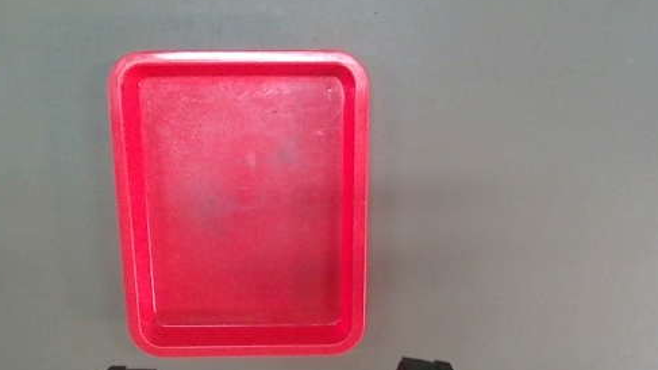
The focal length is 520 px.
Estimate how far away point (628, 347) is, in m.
0.628
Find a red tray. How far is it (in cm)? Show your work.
Position in the image: (242, 200)
Edges: (239, 51), (239, 355)
Span in pixels = 355 − 51 = 304 px
Actual span ≈ 33.1 cm
Depth = focal length × actual span ÷ span in pixels = 520 × 33.1 ÷ 304 = 56.6 cm
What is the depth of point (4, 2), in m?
0.536
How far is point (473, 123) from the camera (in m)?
0.569
